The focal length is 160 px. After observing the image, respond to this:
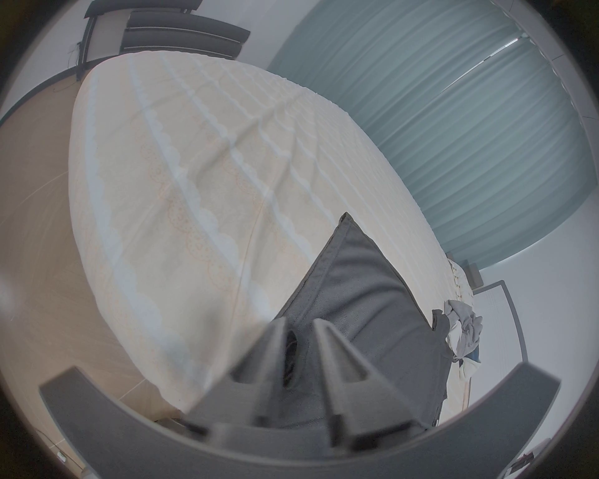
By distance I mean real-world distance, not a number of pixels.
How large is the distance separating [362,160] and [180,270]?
1.938 ft

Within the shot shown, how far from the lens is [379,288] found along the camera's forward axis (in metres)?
0.225

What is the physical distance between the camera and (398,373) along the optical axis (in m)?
0.173

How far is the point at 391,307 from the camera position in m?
0.225

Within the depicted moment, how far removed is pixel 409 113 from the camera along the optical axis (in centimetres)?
97.3

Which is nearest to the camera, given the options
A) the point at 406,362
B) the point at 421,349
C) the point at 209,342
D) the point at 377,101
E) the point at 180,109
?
the point at 209,342

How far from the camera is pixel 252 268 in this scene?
0.435 feet

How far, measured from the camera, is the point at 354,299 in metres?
0.181

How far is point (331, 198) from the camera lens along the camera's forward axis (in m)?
0.257

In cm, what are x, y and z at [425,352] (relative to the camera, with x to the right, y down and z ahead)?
(27.3, 24.3, 24.5)

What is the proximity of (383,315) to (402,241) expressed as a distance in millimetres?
270

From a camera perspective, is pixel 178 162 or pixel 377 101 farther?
pixel 377 101

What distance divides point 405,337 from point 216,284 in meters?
0.298

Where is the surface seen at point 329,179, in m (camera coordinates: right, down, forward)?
(0.057, -0.110, 0.284)

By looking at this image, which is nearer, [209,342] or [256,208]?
[209,342]

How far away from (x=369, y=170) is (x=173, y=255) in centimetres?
57.8

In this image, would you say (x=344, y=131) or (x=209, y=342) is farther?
(x=344, y=131)

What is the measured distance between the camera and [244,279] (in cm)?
12.4

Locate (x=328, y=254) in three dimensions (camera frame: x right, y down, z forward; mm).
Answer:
(35, 18, 190)

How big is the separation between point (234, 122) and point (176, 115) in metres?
0.083

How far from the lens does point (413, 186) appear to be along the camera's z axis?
125.1cm

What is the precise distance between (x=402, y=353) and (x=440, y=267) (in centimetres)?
75.0

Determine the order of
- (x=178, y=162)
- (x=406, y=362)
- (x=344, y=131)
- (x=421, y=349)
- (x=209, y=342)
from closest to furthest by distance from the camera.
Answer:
(x=209, y=342) → (x=178, y=162) → (x=406, y=362) → (x=421, y=349) → (x=344, y=131)
